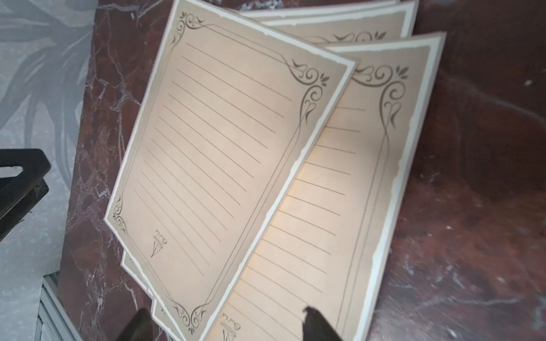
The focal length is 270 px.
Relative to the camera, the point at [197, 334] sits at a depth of 0.238 meters.
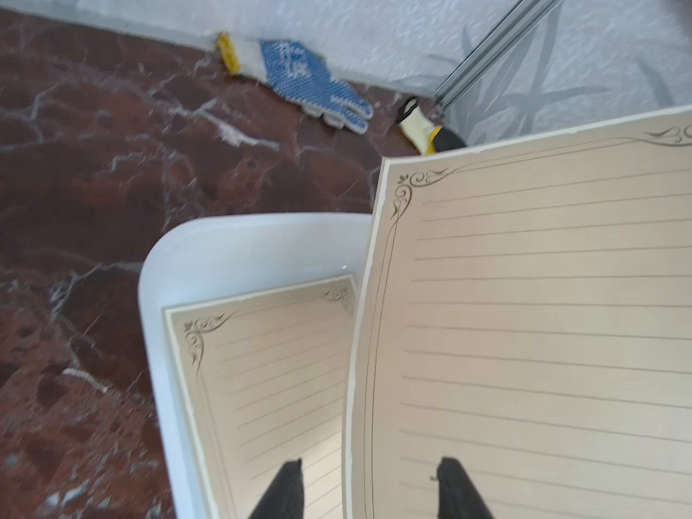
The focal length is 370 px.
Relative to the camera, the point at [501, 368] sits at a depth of 0.168 meters.
